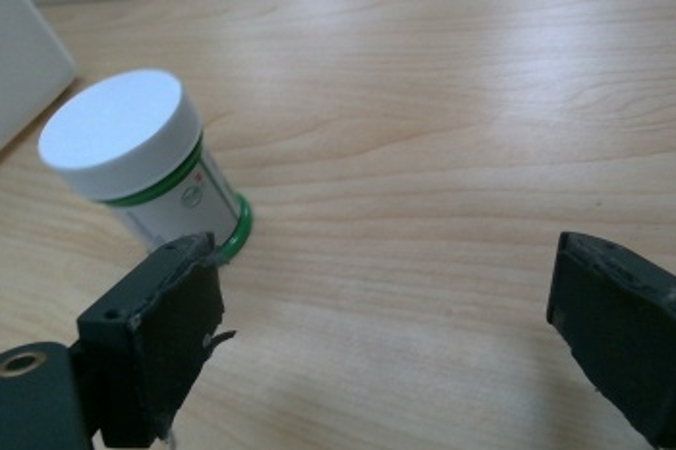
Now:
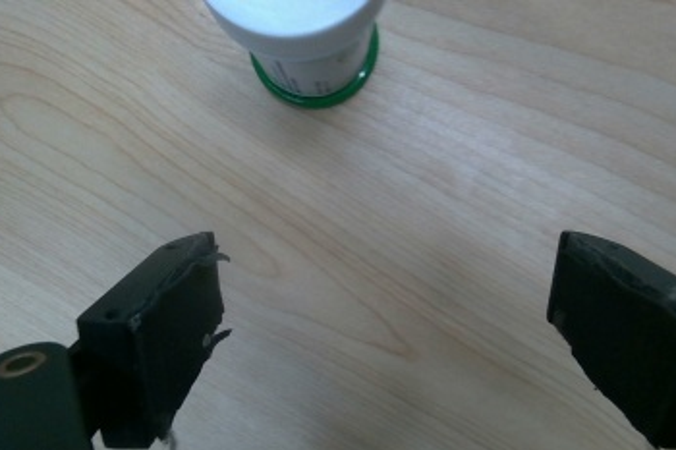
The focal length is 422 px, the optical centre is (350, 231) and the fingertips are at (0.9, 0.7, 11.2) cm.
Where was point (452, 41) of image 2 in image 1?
[311, 195]
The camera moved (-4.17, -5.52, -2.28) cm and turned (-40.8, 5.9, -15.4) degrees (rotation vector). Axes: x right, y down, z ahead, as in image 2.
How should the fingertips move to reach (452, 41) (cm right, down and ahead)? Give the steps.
In image 1: (311, 195)
Lens distortion: small
Corrected for the turn = (311, 195) rotated by (40.8, -5.9, 15.4) degrees = (309, -225)
Disparity in y = -225 - 41 = -266 px
Pixels from centre = -225 - 231 = -456 px
Depth = (focal length * move down - pixels from centre * move ahead) / disparity = (422 * (-5.52) - (-456) * (-2.28)) / (-266) = (-2329.44 - 1039.68) / (-266) = -3369.12 / (-266) = 12.7 cm
Right of the camera = (x - centre x) * depth / focal length = (452 - 350) * 12.7 / 422 = 3.1 cm
Down from the camera = (y - centre y) * depth / focal length = (41 - 231) * 12.7 / 422 = -5.7 cm
Offset = (right, down, depth) - fingertips = (3.1, -5.7, 12.7) - (0.9, 0.7, 11.2) = (2.2, -6.4, 1.5) cm
Would closing now pinch that exact spot? no
